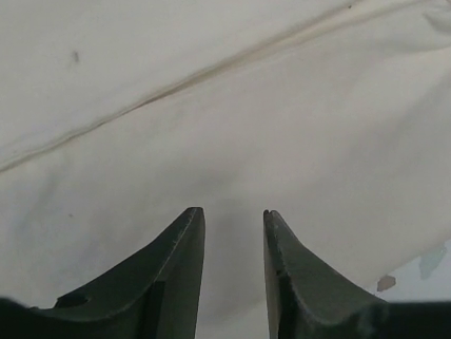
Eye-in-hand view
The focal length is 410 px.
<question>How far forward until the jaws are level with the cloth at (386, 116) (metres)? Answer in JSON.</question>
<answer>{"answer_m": 0.061}</answer>
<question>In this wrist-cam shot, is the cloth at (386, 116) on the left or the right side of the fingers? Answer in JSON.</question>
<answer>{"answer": "right"}</answer>
